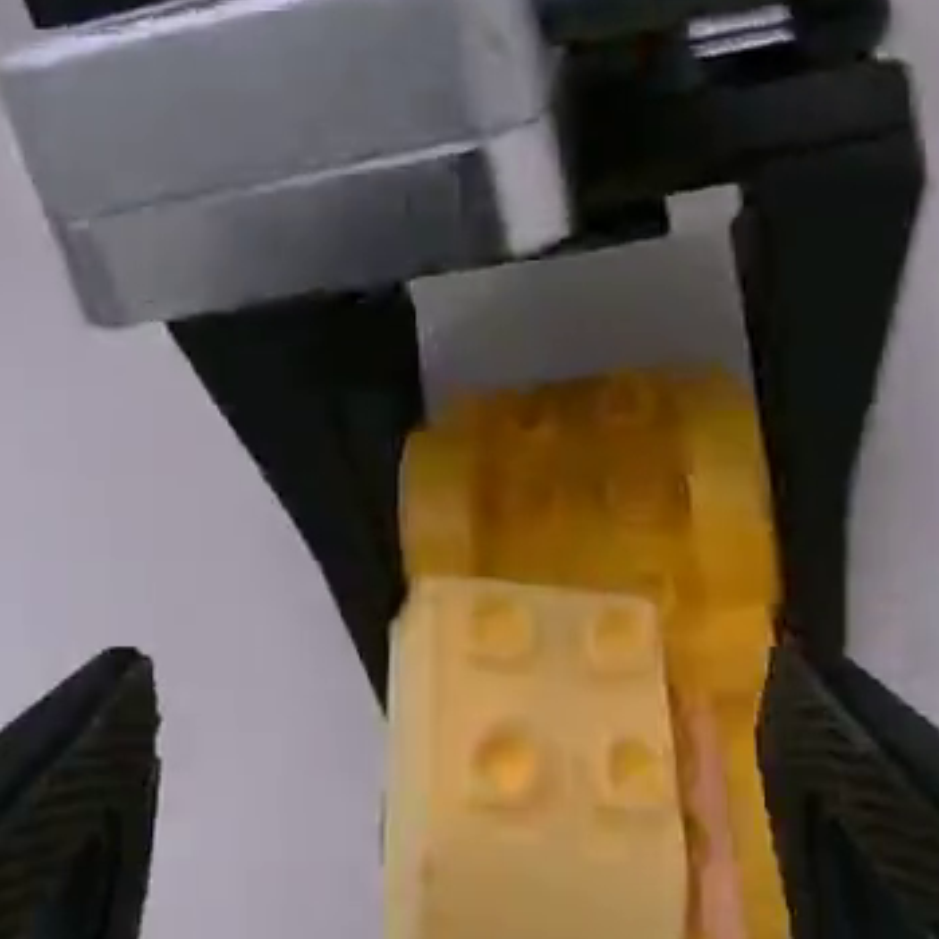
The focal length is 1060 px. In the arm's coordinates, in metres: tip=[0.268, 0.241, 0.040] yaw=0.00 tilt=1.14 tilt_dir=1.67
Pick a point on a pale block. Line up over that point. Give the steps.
Pale block: at (535, 760)
Spot straight below the gripper: (528, 796)
Error right in the picture ≈ 0.001 m
Error up in the picture ≈ 0.004 m
Picture right, in the arm's axes = (cos(yaw), sin(yaw)) = (cos(0.00), sin(0.00)) = (1.000, 0.000)
Picture up, in the arm's axes = (-sin(yaw), cos(yaw)) = (0.000, 1.000)
Move = error right × picture right + error up × picture up = 0.001 × (1.000, 0.000) + 0.004 × (0.000, 1.000) = (0.001, 0.004) m
New position = tip + move = (0.268, 0.241) + (0.001, 0.004) = (0.269, 0.245) m
Distance to move = √(0.001² + 0.004²) = 0.004 m
Lined up already (within 0.02 m)? 0.004 < 0.02, so yes
